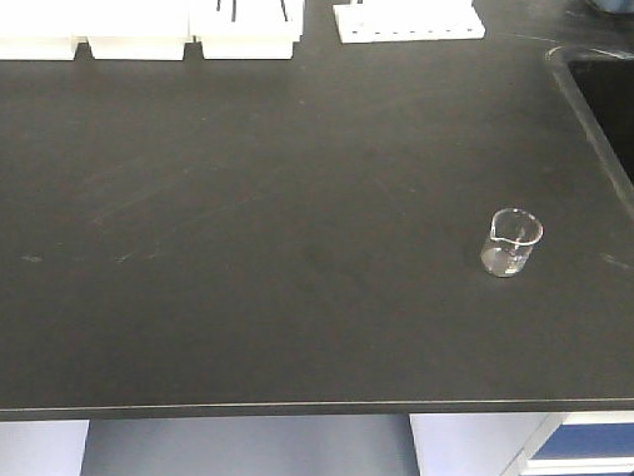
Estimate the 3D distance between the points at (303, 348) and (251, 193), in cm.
22.2
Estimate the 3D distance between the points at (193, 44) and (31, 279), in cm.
44.4
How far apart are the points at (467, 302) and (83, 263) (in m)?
0.404
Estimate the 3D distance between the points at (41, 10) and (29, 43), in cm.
14.3
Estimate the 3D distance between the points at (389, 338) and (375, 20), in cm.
55.3
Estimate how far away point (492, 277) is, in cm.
65.0
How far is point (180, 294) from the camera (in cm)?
63.3
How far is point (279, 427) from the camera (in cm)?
134.5
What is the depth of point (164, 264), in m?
0.657
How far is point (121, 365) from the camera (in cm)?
57.8
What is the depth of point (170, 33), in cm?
85.0
